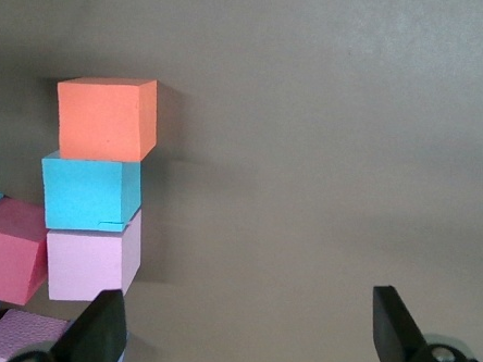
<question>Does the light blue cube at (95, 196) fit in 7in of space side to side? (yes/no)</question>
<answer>Yes</answer>
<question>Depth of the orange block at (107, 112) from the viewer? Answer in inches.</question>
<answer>12.5in</answer>
